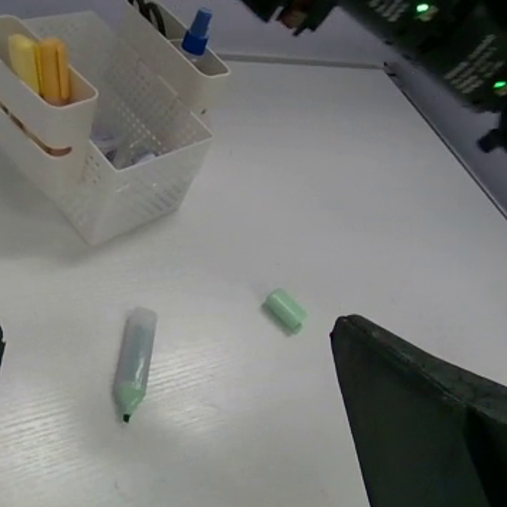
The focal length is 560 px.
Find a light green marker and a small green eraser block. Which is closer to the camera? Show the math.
Light green marker: at (131, 384), depth ≈ 44.2 cm
Small green eraser block: at (279, 305), depth ≈ 53.9 cm
Comparison: 44.2 < 53.9
Closer to the camera: light green marker
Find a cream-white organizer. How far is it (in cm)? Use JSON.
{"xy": [136, 90], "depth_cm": 56.1}
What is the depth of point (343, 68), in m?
0.927
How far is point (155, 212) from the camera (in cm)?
55.6
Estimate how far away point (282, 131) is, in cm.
74.2
